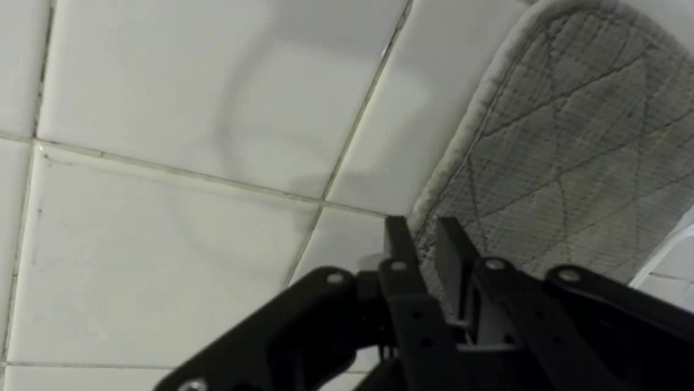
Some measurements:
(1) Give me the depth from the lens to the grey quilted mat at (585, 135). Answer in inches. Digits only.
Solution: 8.7
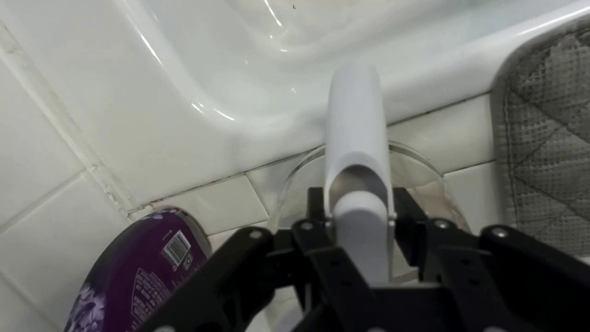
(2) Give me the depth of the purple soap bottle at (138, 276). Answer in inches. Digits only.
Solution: 10.1
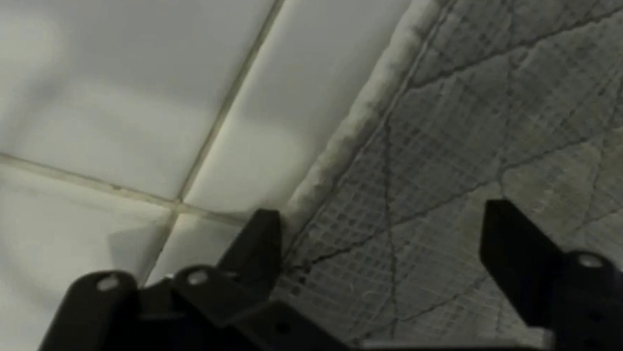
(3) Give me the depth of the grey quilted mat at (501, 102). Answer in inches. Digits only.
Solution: 6.7
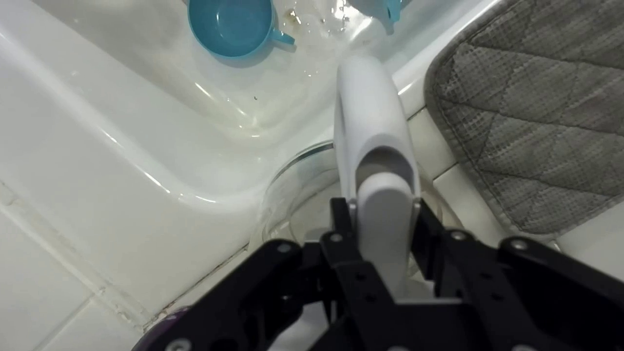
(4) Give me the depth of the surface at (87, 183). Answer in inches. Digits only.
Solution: 12.6
